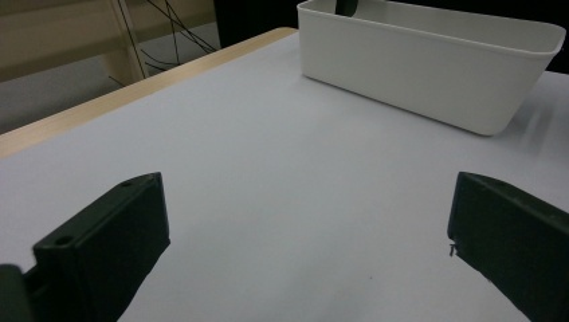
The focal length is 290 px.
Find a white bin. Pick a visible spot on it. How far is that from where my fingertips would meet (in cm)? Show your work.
Where the fingertips would meet: at (309, 180), depth: about 11.4 cm
White bin: at (448, 63), depth: about 29.2 cm
Forward = object depth - fingertip depth = 29.2 - 11.4 = 17.8 cm
Right of the fingertips: about 15.6 cm
Down from the fingertips: about -10.6 cm
Distance = sqrt(forward^2 + right^2 + down^2) = sqrt(17.8^2 + 15.6^2 + (-10.6)^2) = 25.9 cm
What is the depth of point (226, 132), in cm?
32.9
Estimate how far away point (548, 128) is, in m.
0.34
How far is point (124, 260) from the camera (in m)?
0.07
